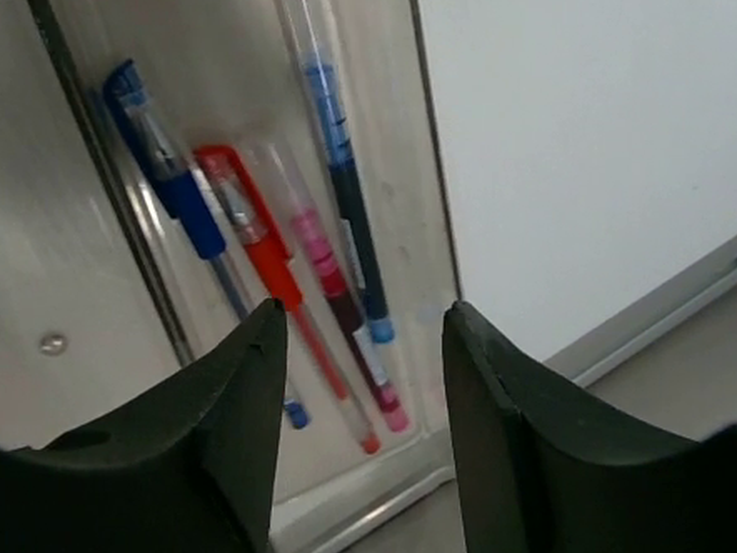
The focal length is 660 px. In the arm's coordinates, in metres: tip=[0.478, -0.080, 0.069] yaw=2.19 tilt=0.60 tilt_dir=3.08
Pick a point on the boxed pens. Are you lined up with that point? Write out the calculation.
Boxed pens: pixel (269, 272)
Going straight down, the gripper lands at: (267, 193)
Offset right in the image ≈ -0.002 m
Offset up in the image ≈ -0.027 m
Image right, in the arm's axes = (cos(yaw), sin(yaw)) = (cos(2.19), sin(2.19)) = (-0.580, 0.814)
Image up, in the arm's axes = (-sin(yaw), cos(yaw)) = (-0.814, -0.580)
Move = offset right × image right + offset up × image up = -0.002 × (-0.580, 0.814) + (-0.027) × (-0.814, -0.580) = (0.023, 0.014) m
New position = tip + move = (0.478, -0.080) + (0.023, 0.014) = (0.501, -0.066) m
Length of the move = √(0.023² + 0.014²) = 0.027 m
Lined up (within 0.02 m)? 0.027 ≥ 0.02, so no
